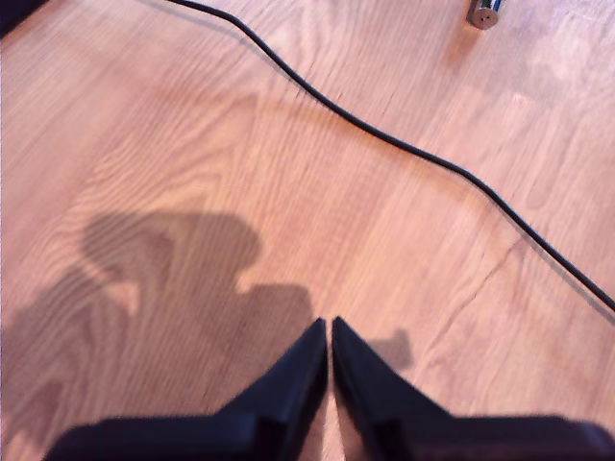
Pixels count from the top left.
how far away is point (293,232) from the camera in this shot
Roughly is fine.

The distance from the camera to point (293,232) is 250 mm.

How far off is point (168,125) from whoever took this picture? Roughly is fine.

Relative to the camera, point (168,125) sits at a depth of 262 mm.

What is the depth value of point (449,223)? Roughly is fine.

Point (449,223) has a depth from the camera of 258 mm.

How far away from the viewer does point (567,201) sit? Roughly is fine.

The depth of point (567,201) is 267 mm.

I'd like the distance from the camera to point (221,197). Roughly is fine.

Point (221,197) has a depth from the camera of 253 mm.

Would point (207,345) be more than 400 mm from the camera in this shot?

nope

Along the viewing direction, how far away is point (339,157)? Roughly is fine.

Point (339,157) appears at a camera distance of 265 mm.

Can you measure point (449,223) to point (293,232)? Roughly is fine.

The Euclidean distance from point (449,223) to point (293,232) measures 93 mm.

